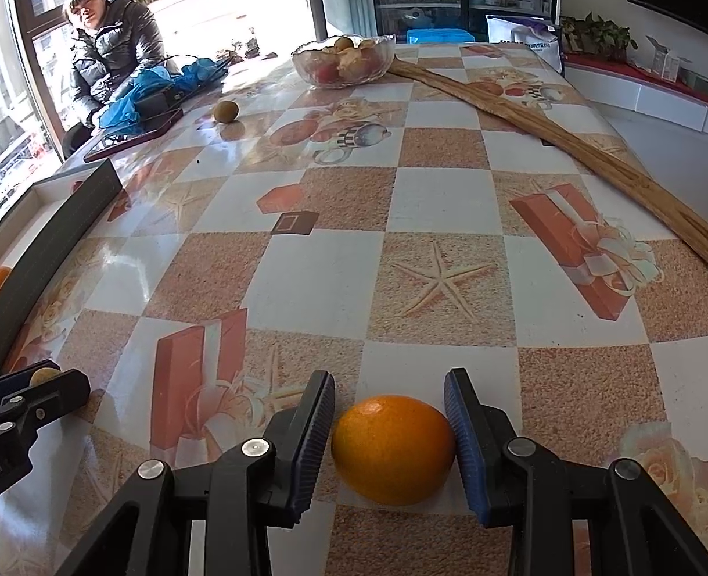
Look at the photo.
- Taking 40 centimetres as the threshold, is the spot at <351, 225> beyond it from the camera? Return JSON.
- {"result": false}
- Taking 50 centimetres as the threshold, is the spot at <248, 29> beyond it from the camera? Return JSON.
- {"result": true}
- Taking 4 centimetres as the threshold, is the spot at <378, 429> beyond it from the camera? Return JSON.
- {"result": true}
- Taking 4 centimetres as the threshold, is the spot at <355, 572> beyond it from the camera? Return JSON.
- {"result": true}
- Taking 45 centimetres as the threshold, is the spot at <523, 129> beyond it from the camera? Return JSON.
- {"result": false}
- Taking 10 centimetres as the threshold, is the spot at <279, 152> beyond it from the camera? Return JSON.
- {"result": true}
